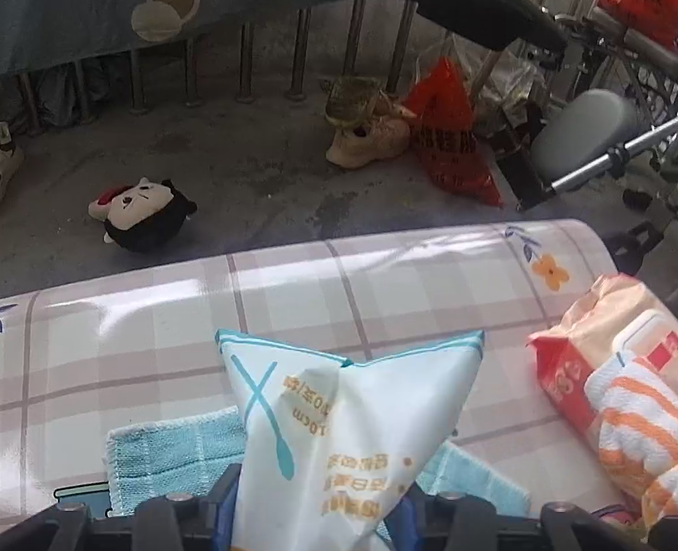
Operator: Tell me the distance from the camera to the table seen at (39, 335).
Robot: 11.2 in.
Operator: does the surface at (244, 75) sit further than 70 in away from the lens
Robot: Nope.
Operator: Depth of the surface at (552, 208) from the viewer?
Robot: 45.9 in.
